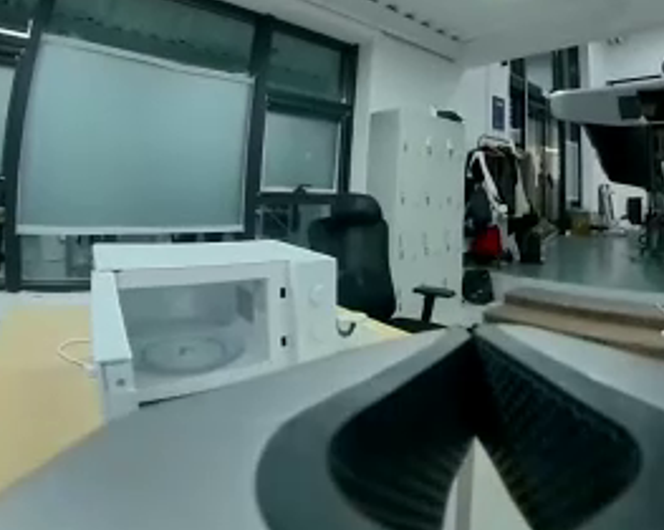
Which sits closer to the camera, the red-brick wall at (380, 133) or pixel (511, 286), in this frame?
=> not visible
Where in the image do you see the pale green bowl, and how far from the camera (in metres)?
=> pale green bowl not visible
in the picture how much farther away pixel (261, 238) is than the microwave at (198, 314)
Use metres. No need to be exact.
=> 2.6 meters
